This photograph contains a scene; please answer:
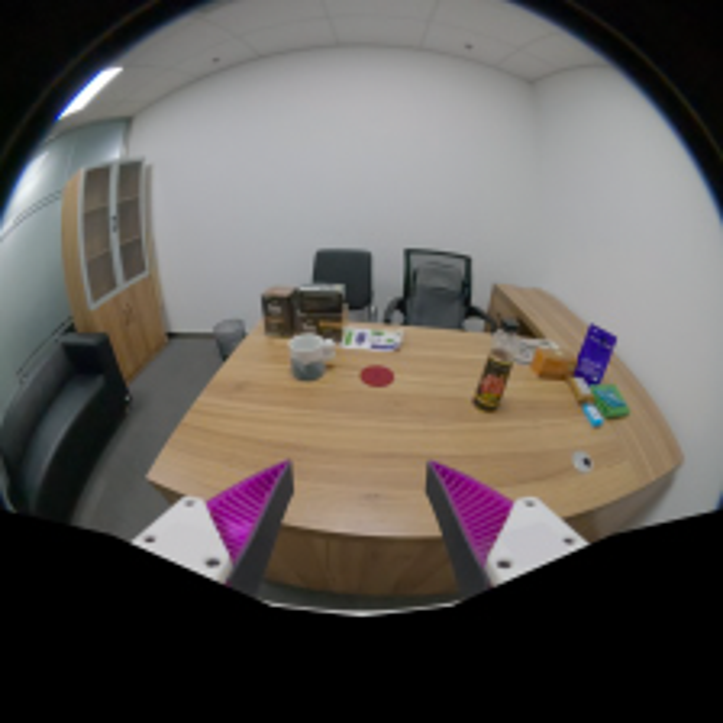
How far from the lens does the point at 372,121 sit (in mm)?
1382

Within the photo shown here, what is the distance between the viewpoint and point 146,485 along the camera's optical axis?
1055 mm

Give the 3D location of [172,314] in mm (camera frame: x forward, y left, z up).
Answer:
(2248, 1844, 438)

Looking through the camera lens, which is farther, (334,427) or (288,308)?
(288,308)

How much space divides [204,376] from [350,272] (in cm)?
133.1

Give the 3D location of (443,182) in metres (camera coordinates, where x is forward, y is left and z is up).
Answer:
(1.603, -0.554, 1.223)

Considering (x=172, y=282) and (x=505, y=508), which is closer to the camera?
(x=505, y=508)

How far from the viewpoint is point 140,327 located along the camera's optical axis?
1.873m

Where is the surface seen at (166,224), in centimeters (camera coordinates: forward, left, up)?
(177.3, 171.6, 118.1)

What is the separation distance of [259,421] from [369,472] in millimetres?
269

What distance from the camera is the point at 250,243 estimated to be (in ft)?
6.247

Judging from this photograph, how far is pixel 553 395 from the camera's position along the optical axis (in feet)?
2.260

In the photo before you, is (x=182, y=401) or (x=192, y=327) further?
(x=192, y=327)

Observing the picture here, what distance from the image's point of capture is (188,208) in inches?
67.48

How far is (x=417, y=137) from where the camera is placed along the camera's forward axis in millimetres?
1431

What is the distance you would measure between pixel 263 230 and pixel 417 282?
1225mm

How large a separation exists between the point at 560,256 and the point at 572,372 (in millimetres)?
1179

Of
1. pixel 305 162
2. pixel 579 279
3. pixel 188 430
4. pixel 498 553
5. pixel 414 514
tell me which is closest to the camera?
pixel 498 553

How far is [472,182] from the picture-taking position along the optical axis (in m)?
1.577

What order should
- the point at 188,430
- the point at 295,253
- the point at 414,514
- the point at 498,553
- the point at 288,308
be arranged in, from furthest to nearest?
the point at 295,253 > the point at 288,308 > the point at 188,430 > the point at 414,514 > the point at 498,553

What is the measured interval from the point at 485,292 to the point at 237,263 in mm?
1969

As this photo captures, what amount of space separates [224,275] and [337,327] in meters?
1.700

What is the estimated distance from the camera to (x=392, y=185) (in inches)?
65.03
